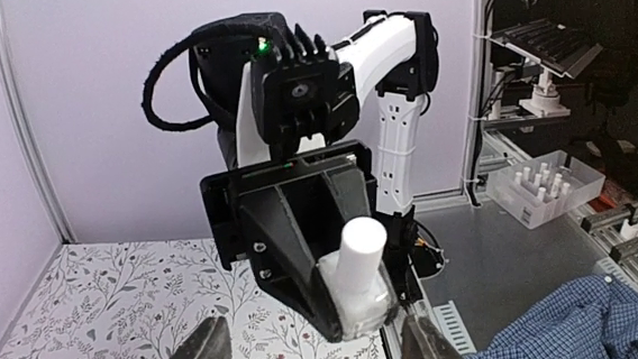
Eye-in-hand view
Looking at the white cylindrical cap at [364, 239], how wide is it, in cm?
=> I'd estimate 1.5 cm.
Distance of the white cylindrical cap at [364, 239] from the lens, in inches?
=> Roughly 5.1 in.
